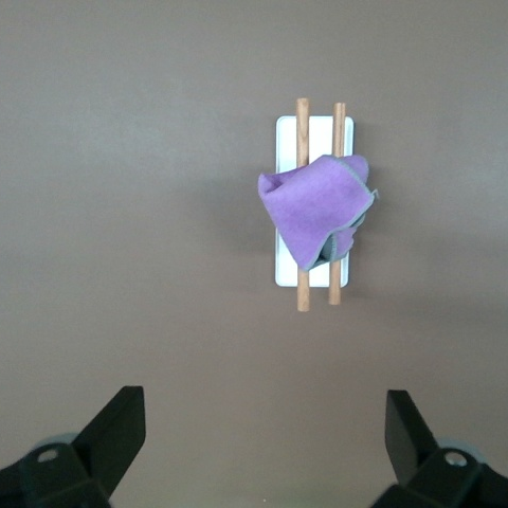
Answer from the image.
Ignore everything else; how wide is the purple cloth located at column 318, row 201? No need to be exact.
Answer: Looks like 11cm.
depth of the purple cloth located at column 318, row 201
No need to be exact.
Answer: Its depth is about 42cm.
